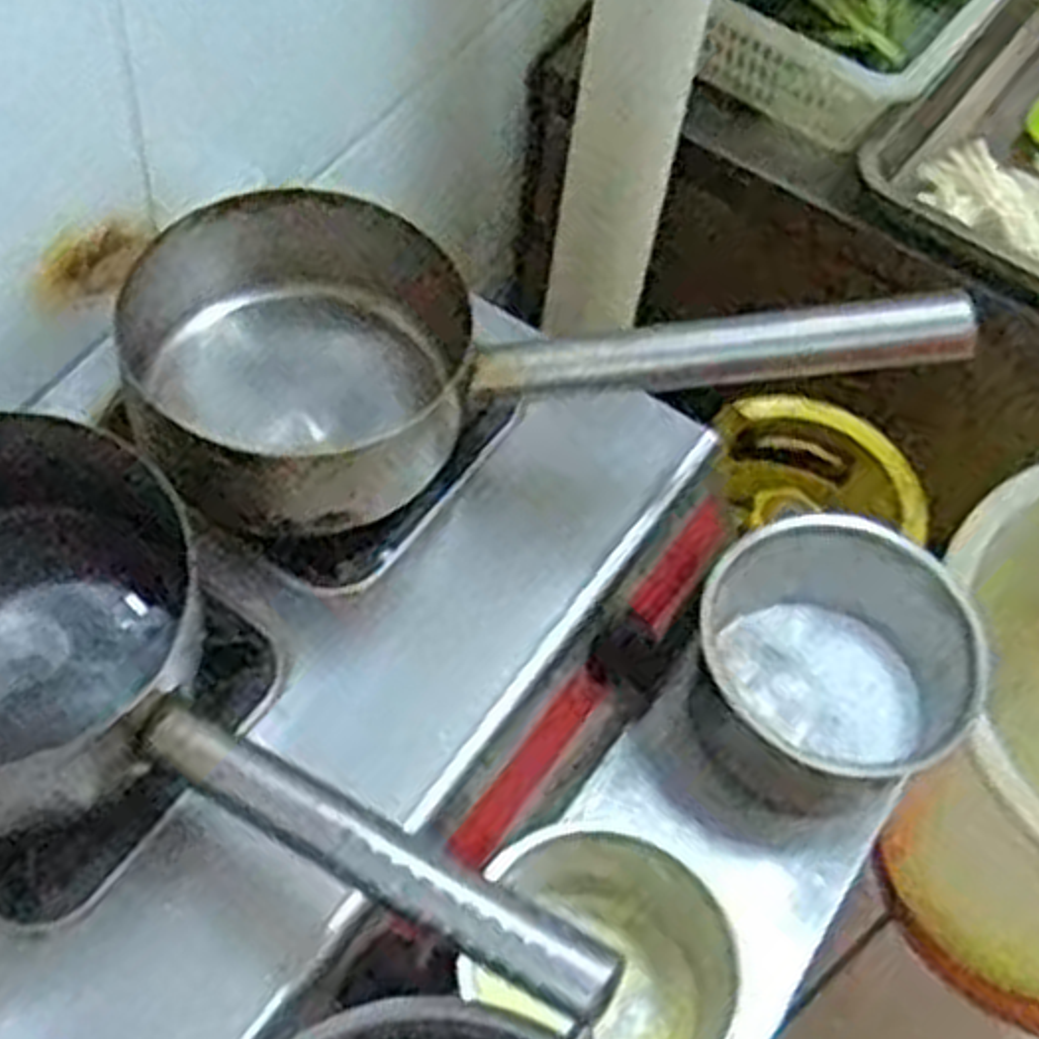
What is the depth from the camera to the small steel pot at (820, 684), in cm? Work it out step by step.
Edge pixels: (835, 514), (835, 814)
True span across the view ≈ 17.0 cm
Span in pixels = 814 - 514 = 300 px
Focal length ≈ 1480 px
Distance = focal length · true span / span in pixels = 1480 · 17.0 / 300 = 83.9 cm
